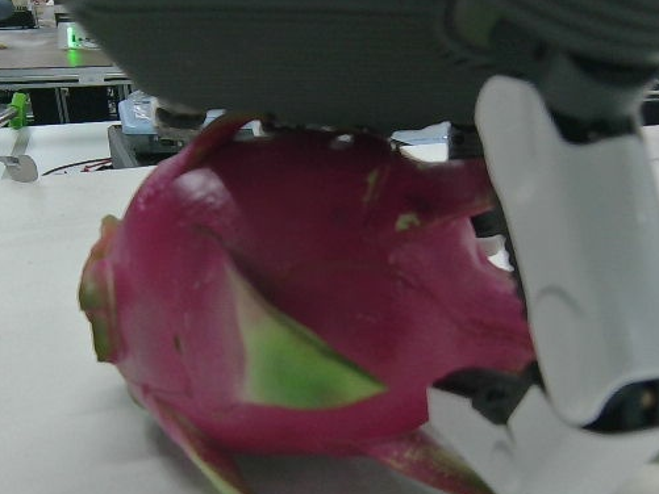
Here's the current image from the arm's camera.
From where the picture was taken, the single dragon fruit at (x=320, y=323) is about 13.0 centimeters away.
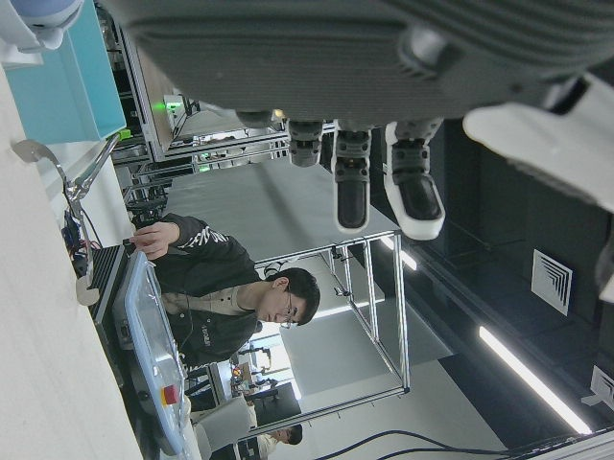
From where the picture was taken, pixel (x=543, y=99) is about 8.2 centimeters away.
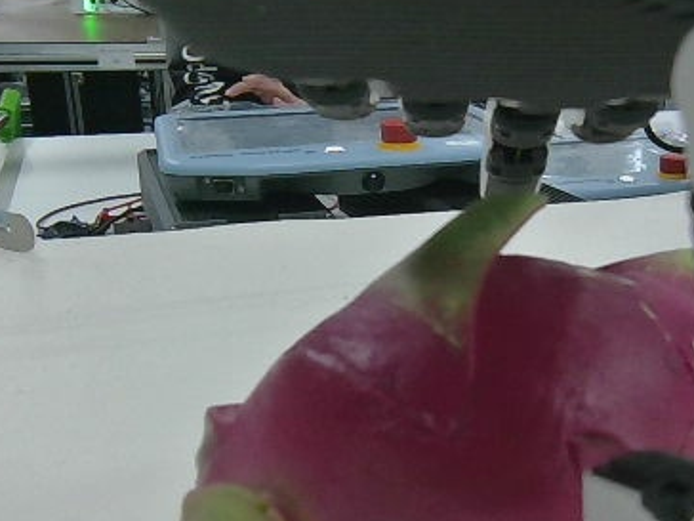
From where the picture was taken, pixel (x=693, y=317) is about 19.5 centimeters away.
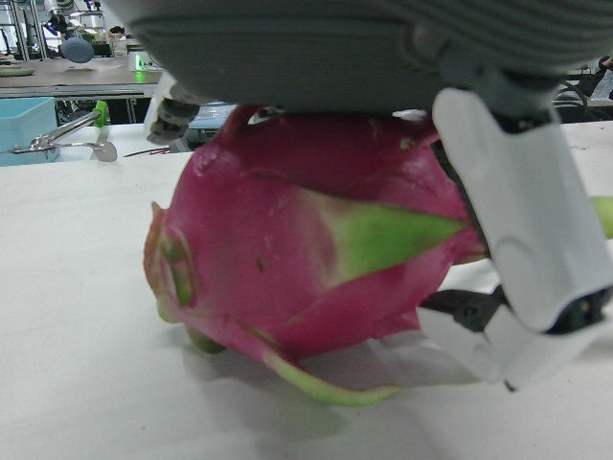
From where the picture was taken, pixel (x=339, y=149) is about 11.5 centimeters away.
